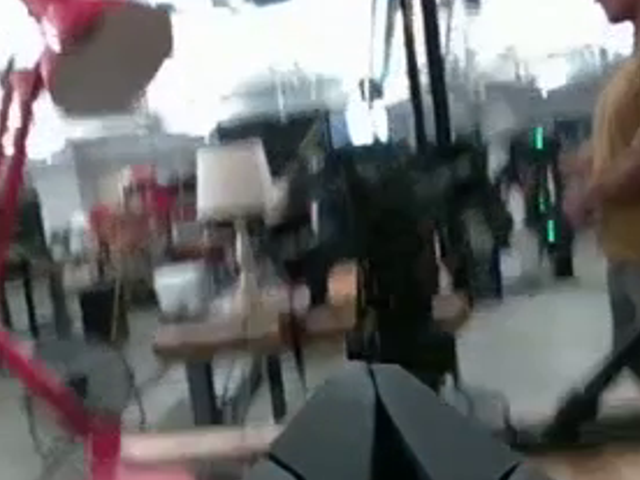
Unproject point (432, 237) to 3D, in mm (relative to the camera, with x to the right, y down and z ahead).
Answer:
(97, -1, 653)

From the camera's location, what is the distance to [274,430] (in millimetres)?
913

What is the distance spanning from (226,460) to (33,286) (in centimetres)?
451.9

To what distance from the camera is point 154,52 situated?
67.9cm

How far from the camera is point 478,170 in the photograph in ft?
2.023

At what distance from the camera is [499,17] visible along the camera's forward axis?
4697 millimetres

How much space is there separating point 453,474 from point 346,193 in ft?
1.725

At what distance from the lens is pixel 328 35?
16.620 ft

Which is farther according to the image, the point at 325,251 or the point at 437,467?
the point at 325,251

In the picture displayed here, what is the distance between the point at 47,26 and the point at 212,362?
4.903 ft

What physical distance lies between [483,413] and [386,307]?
17.9 centimetres

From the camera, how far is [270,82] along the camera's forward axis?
506.6 cm

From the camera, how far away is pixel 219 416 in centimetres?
211.4

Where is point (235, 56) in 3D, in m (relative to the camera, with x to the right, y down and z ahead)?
(-0.567, -1.217, 5.062)

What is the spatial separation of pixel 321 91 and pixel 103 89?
4461 mm

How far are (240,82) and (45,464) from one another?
2721 mm

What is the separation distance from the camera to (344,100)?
199.90 inches

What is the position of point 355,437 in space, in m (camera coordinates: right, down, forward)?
(0.004, 0.021, 0.079)

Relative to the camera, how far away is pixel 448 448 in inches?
3.00
